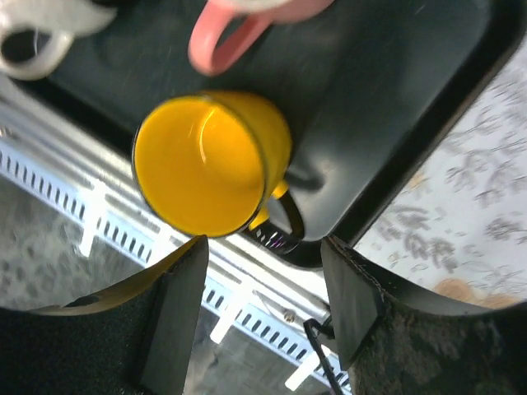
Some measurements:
Query: Is the gripper to the left of the yellow cup at (207, 160) in the image? Return a boolean.
Result: False
Query: What distance separates the yellow cup at (207, 160) from the camera?
Result: 26.5 cm.
